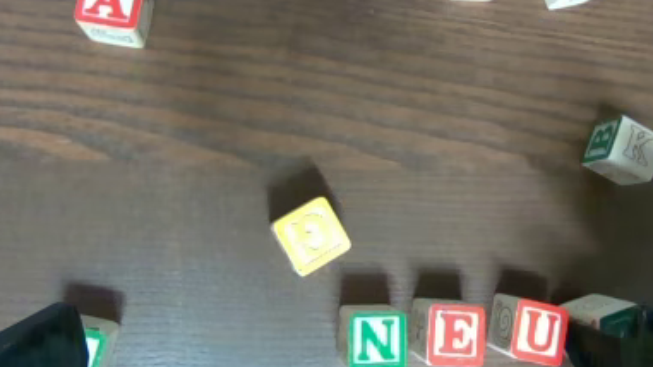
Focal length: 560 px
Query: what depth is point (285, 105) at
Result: 31.6 cm
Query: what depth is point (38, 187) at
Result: 29.3 cm
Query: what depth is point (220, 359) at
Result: 30.0 cm
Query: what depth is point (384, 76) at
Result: 32.6 cm
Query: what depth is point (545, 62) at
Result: 34.3 cm
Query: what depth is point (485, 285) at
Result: 32.5 cm
